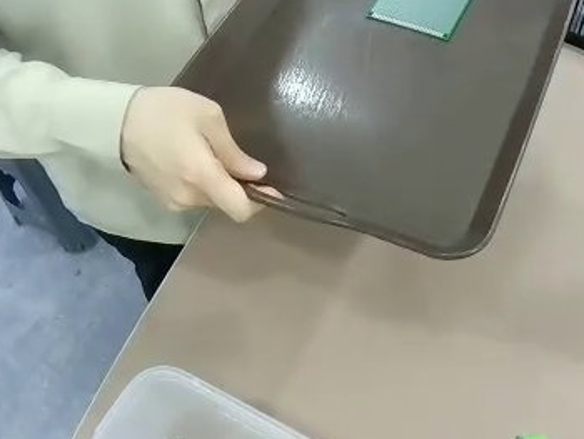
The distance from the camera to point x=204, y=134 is 411 millimeters.
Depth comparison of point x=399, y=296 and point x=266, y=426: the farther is point x=399, y=296.
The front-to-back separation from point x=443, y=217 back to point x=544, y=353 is 147 millimeters.
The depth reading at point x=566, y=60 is 761 millimeters.
